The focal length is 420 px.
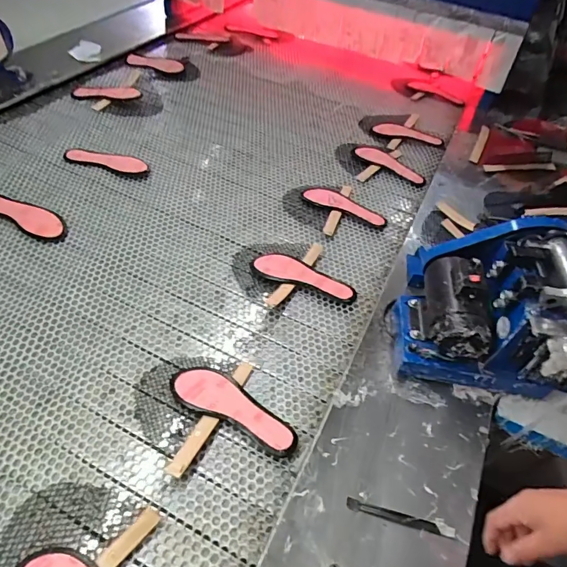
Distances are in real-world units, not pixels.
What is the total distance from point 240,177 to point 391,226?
41.8 centimetres

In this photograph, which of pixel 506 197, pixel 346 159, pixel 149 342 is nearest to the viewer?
pixel 149 342

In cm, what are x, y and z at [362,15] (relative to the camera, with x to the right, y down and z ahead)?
(25.2, -85.5, 133.4)

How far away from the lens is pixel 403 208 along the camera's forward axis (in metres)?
1.084

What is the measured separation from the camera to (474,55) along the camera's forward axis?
4.299ft

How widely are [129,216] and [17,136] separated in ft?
1.531

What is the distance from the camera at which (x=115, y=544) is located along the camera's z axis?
0.546 meters

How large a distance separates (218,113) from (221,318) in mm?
813

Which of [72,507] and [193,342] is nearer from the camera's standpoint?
[72,507]

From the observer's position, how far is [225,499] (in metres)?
0.609

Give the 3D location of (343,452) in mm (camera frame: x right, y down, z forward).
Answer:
(93, 260, 642)

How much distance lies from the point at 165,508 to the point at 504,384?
570 mm

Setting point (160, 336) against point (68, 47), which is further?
point (68, 47)

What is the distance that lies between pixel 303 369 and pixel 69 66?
133.6cm

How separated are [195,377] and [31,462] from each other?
0.264m

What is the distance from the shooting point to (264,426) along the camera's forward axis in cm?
67.0

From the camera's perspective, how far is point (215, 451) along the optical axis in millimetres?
654

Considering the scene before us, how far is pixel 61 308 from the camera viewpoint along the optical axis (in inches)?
31.25

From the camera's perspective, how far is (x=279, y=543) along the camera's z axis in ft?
1.826

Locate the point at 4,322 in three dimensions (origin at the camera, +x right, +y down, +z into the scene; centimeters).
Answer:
(-51.0, 7.2, 76.3)

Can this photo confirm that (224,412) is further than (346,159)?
No

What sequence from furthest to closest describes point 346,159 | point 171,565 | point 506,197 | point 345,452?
point 346,159
point 506,197
point 345,452
point 171,565

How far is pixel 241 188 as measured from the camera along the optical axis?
1089 mm
